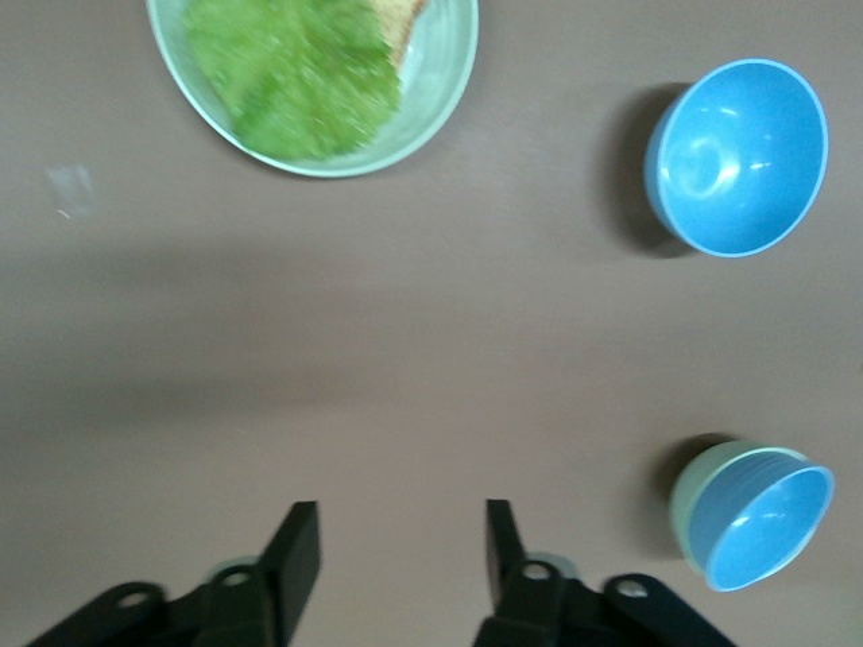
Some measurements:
(1) how far r the fingers from the green bowl at <441, 50>
Solution: 32.0 centimetres
(2) need to line the fingers up with the blue bowl at <735, 165>, which way, left or right?
Solution: right
(3) So how far away from us is the blue bowl at <735, 165> in this picture?
Solution: 41.8 centimetres
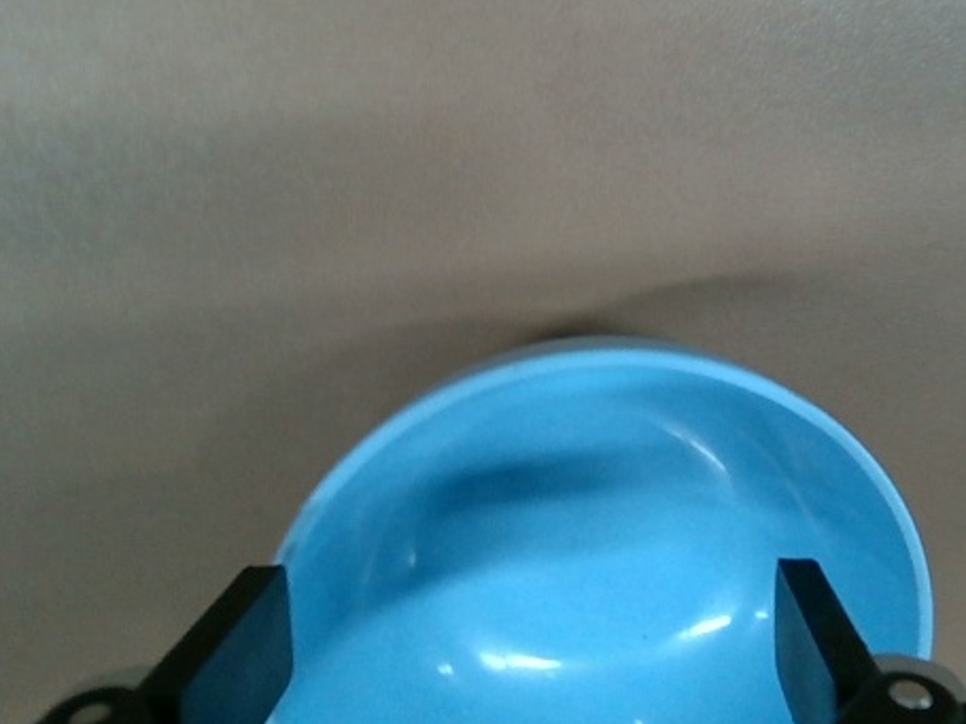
(4) how far r the fingers from the blue bowl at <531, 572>
Solution: 4.0 centimetres
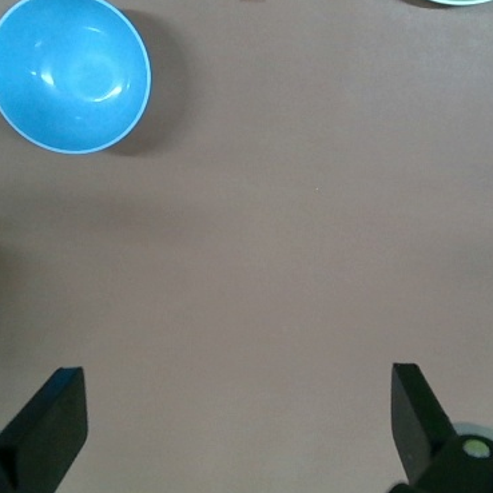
(5) how far r the fingers from the blue bowl at <70, 67>
Solution: 39.0 centimetres
